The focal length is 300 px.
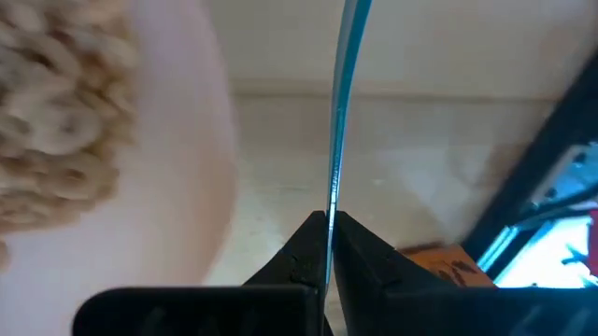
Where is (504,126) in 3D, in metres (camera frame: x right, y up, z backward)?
(0.135, 0.030, -0.200)

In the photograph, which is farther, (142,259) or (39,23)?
(142,259)

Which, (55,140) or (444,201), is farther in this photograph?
(444,201)

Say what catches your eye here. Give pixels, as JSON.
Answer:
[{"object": "bowl", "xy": [112, 168]}, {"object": "spoon", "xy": [344, 112]}]

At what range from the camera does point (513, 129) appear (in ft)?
0.672

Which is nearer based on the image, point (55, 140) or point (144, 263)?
point (55, 140)

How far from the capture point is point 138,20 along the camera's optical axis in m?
0.098

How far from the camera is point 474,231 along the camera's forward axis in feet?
0.898

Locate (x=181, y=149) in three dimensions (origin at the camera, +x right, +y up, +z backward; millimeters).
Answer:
(-53, 9, -134)

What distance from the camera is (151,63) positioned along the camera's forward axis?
0.350 feet

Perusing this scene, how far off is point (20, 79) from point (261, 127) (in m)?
0.085

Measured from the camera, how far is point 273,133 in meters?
0.147

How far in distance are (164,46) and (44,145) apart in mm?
49

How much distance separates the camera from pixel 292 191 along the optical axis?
179mm

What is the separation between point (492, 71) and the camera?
0.169 metres

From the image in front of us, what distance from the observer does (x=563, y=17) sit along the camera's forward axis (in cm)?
16.3

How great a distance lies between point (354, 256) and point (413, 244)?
21.2 cm

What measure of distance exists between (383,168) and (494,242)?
0.150 metres
